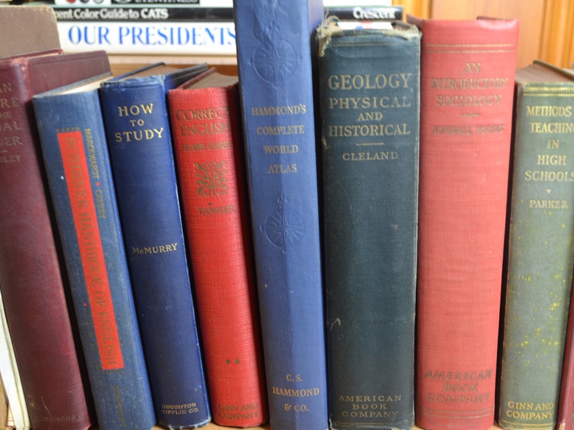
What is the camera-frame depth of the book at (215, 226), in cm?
46.7
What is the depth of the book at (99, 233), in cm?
45.6
